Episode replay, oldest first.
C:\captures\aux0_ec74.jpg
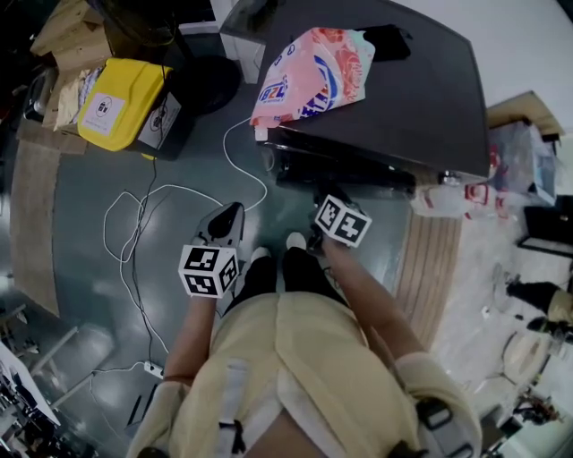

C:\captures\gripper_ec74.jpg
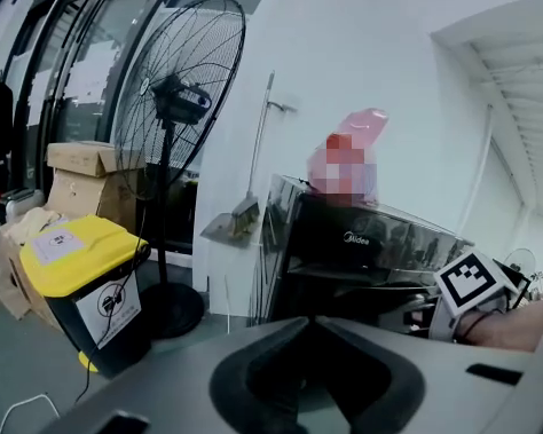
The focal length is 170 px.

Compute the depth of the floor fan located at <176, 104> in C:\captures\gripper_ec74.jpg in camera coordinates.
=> 22.8 inches
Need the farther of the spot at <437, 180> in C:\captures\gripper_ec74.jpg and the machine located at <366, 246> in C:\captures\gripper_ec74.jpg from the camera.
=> the spot at <437, 180> in C:\captures\gripper_ec74.jpg
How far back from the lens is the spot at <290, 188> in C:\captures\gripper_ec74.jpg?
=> 10.8 inches
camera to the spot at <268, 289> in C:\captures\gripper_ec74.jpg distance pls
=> 12.1 inches
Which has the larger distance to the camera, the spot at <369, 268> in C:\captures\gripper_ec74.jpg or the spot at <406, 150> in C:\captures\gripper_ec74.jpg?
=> the spot at <406, 150> in C:\captures\gripper_ec74.jpg
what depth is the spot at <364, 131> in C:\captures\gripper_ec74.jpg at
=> 9.1 inches
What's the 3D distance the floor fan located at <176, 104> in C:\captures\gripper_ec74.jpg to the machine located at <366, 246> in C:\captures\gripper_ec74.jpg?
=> 30.2 inches
